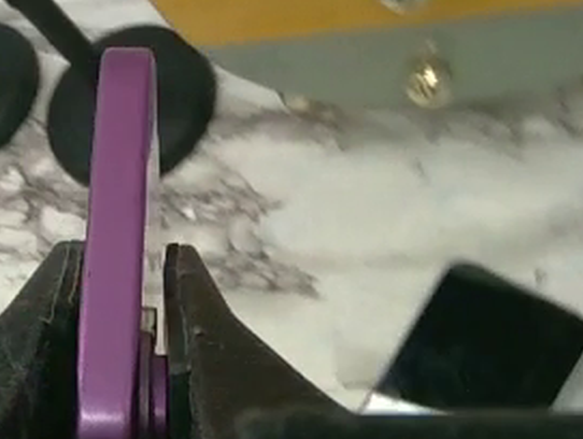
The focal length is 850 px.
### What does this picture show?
A dark gripper holds a long purple object above a white marble-patterned surface, with some dark objects nearby.

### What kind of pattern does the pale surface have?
Marble-like veining

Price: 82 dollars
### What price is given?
The price given is 82 dollars.

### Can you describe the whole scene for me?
Two dark gripper fingers hold a glossy purple object upright over a white surface with grey-brown veins. Round black shapes sit at the upper left, and a dark, flat-looking object lies at the lower right. Along the top there is a grey band with a shiny gold-coloured knob-like item, and an orange-yellow area beyond it.

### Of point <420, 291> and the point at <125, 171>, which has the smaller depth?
the point at <125, 171>

